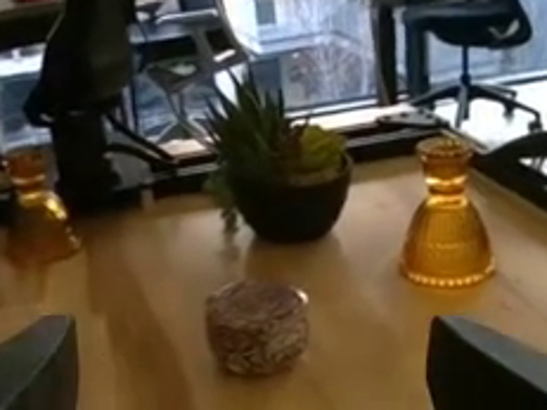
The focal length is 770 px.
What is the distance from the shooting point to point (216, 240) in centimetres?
65.2

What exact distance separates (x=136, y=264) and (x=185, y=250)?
46 millimetres

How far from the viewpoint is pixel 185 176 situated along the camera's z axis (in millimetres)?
768

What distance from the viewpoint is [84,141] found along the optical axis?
28.76 inches

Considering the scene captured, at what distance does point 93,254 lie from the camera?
0.65 m

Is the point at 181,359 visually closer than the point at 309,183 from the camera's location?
Yes

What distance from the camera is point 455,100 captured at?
12.561ft

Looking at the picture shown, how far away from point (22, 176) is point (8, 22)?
2.048 feet

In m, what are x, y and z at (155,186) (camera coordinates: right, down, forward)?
(-0.120, -0.019, 0.759)

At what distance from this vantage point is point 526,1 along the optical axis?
382.2 cm

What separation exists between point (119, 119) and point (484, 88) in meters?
3.35

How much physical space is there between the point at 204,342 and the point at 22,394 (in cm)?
43.1

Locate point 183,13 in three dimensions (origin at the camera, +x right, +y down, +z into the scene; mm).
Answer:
(-426, -893, 3555)

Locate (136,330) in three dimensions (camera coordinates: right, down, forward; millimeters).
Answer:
(-95, 86, 520)

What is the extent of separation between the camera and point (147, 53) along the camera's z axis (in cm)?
337.0

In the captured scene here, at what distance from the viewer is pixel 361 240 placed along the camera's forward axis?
0.63 meters

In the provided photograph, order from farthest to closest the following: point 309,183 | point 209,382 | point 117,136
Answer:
1. point 117,136
2. point 309,183
3. point 209,382

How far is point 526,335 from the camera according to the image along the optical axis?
482mm

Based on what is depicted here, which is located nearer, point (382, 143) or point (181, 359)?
point (181, 359)

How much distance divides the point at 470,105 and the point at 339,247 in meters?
3.38

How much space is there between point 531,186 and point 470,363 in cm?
62.0

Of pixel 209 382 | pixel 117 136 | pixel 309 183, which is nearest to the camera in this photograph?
pixel 209 382

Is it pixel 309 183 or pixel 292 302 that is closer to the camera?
pixel 292 302
